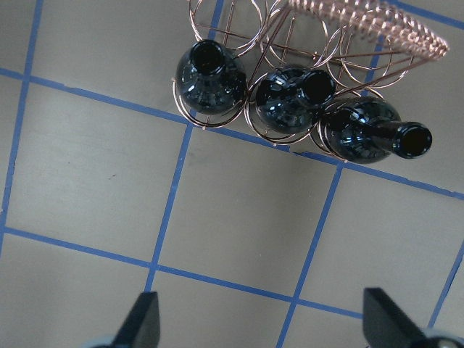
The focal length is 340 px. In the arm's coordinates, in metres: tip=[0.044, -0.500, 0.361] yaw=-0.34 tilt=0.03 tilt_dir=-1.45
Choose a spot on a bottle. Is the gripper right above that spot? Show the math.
Bottle: pixel (210, 74)
Going straight down, the gripper lands at: (238, 183)
Error right in the image ~ -0.026 m
Error up in the image ~ 0.121 m
Image right, in the arm's axes = (cos(yaw), sin(yaw)) = (cos(-0.34), sin(-0.34)) = (0.943, -0.333)
Image up, in the arm's axes = (-sin(yaw), cos(yaw)) = (0.333, 0.943)
Move = error right * image right + error up * image up = -0.026 * (0.943, -0.333) + 0.121 * (0.333, 0.943) = (0.016, 0.123) m
Target = tip + move = (0.044, -0.500) + (0.016, 0.123) = (0.060, -0.377) m
Length of the move = sqrt(0.016**2 + 0.123**2) = 0.124 m
Lined up (within 0.02 m)? 0.124 >= 0.02, so no
